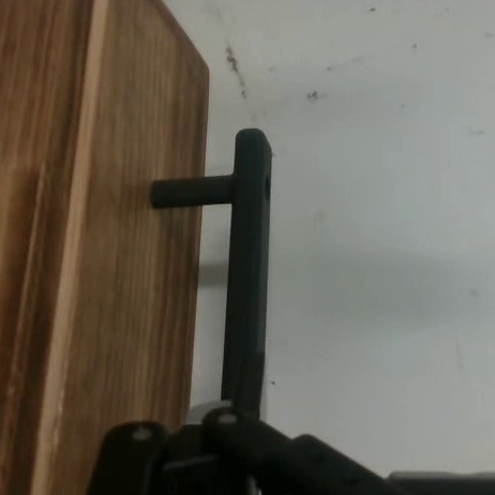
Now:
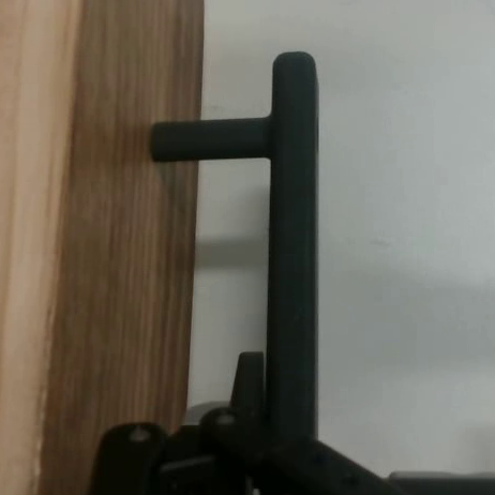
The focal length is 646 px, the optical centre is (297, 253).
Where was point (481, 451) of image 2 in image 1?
out of view
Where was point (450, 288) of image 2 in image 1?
out of view
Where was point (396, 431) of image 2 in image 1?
out of view
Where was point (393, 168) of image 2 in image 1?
out of view
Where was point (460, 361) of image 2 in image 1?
out of view
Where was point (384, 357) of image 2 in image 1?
out of view
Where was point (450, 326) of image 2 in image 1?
out of view
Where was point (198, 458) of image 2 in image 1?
on the gripper
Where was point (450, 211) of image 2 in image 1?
out of view
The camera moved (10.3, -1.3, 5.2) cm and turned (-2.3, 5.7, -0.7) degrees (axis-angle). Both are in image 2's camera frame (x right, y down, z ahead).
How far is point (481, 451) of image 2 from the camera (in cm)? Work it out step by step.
Same point in image 1: out of view, so can't triangulate
Depth by eye ~ 24.6 cm
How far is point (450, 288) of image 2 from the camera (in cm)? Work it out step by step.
Same point in image 1: out of view, so can't triangulate
Depth by eye ~ 26.2 cm
